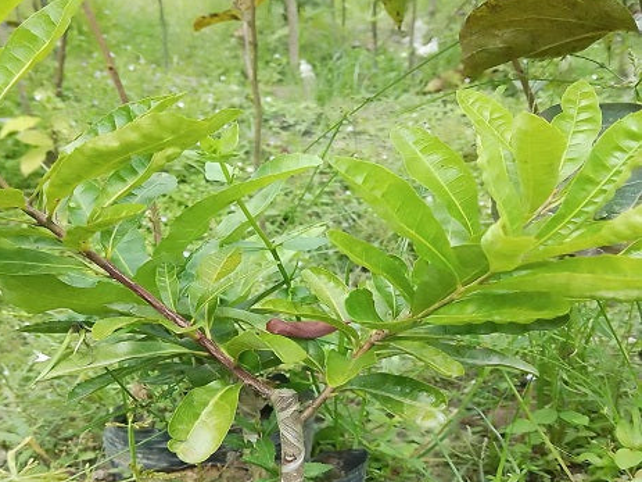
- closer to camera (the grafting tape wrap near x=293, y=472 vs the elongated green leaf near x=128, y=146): the elongated green leaf
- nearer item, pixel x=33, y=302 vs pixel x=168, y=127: pixel x=168, y=127
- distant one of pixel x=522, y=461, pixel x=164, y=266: pixel x=522, y=461
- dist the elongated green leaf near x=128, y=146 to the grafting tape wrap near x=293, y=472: 27 cm
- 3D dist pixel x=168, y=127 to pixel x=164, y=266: 14 cm
